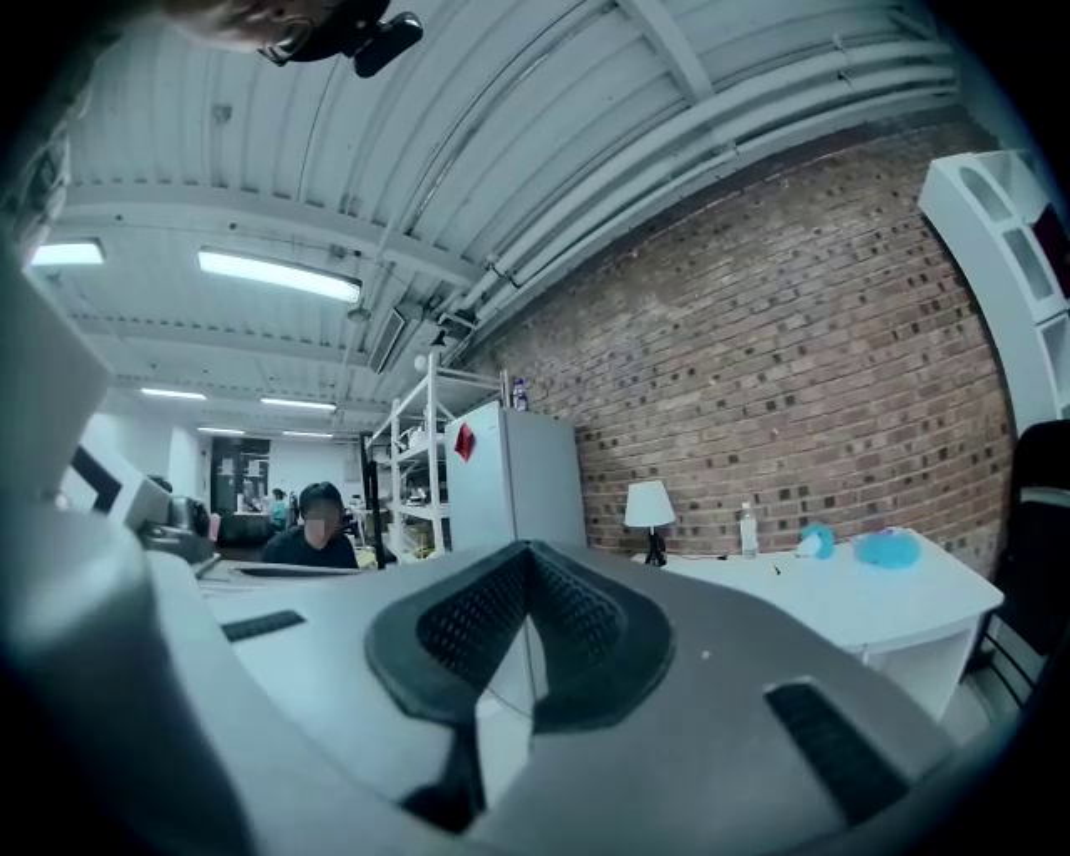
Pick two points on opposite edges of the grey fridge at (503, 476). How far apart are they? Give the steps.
Real size ~ 68.8 cm
Endpoints: (447, 480), (577, 471)
Size in pixels = sqrt((577 - 447)**2 + (480 - 471)**2) = 130 px
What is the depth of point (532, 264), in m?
1.485
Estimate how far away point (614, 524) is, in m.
1.243
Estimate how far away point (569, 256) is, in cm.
140.2
